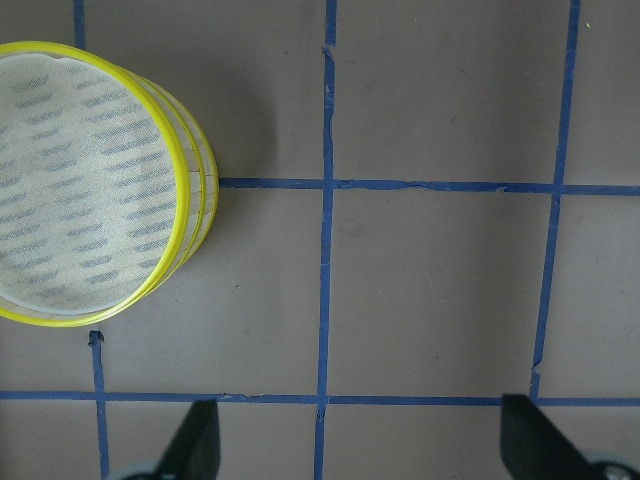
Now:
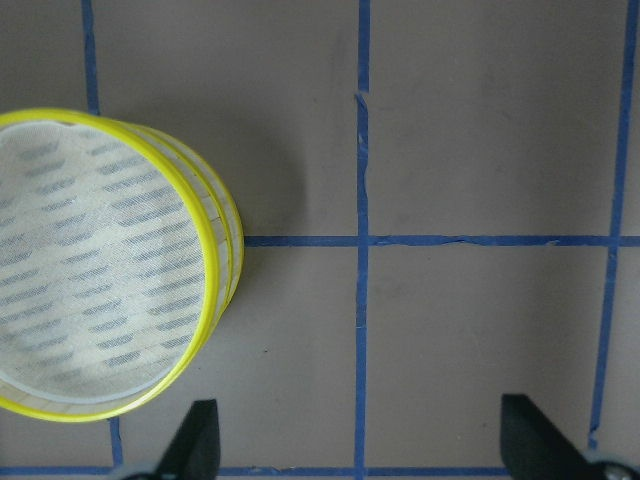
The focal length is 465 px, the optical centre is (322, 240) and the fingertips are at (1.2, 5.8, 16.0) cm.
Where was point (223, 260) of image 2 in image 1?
[194, 187]
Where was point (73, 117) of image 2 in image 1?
[63, 49]
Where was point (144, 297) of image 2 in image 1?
[123, 220]
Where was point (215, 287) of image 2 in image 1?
[185, 211]
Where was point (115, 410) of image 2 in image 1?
[92, 317]
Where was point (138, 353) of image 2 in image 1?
[117, 272]
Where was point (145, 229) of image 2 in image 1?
[125, 158]
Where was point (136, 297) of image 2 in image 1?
[116, 220]
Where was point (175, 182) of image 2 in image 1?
[154, 113]
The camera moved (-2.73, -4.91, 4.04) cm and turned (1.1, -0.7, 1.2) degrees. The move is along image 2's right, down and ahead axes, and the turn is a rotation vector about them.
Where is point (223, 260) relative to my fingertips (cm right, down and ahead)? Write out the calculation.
Same point in image 1: (194, 187)
Lens distortion: small
With the camera's turn undone = (194, 187) rotated by (-1.1, 0.7, -1.2) degrees = (199, 199)
Parallax in y = 199 − 260 = -61 px
Pixels from centre = 199 − 240 = -41 px
Depth = (focal length × move down − pixels from centre × move ahead) / parallax = (465 × (-4.91) − (-41) × 4.04) / (-61) = (-2283.15 − (-165.64)) / (-61) = -2117.51 / (-61) = 34.7 cm
Right of the camera = (x − centre x) × depth / focal length = (223 − 322) × 34.7 / 465 = -7.4 cm
Down from the camera = (y − centre y) × depth / focal length = (260 − 240) × 34.7 / 465 = 1.5 cm
Offset = (right, down, depth) − fingertips = (-7.4, 1.5, 34.7) − (1.2, 5.8, 16.0) = (-8.6, -4.3, 18.7) cm
Between the fingers? no
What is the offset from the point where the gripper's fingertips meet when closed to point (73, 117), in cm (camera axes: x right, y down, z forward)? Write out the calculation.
Same point in image 1: (63, 49)
Lens distortion: small
With the camera's turn undone = (63, 49) rotated by (-1.1, 0.7, -1.2) degrees = (69, 66)
Parallax in y = 66 − 117 = -51 px
Pixels from centre = 66 − 240 = -174 px
Depth = (focal length × move down − pixels from centre × move ahead) / parallax = (465 × (-4.91) − (-174) × 4.04) / (-51) = (-2283.15 − (-702.96)) / (-51) = -1580.19 / (-51) = 31.0 cm
Right of the camera = (x − centre x) × depth / focal length = (73 − 322) × 31.0 / 465 = -16.6 cm
Down from the camera = (y − centre y) × depth / focal length = (117 − 240) × 31.0 / 465 = -8.2 cm
Offset = (right, down, depth) − fingertips = (-16.6, -8.2, 31.0) − (1.2, 5.8, 16.0) = (-17.8, -14.0, 15.0) cm
Between the fingers? no
